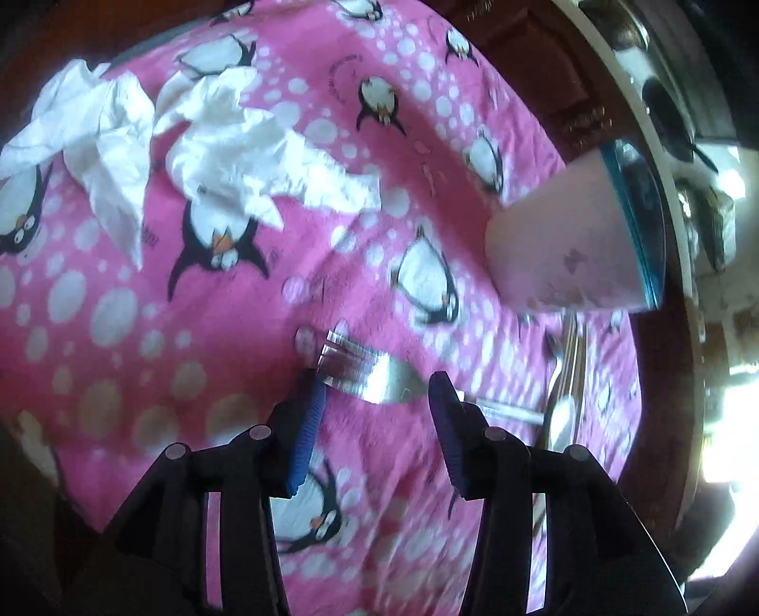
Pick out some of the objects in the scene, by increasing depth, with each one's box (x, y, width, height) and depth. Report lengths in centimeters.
white crumpled tissue: [154, 67, 226, 162], 9.0 cm
silver metal fork: [317, 330, 227, 95], 12.4 cm
white plastic container: [485, 140, 180, 172], 12.9 cm
metal spoon: [533, 395, 44, 141], 22.0 cm
metal spoon: [545, 332, 20, 72], 24.3 cm

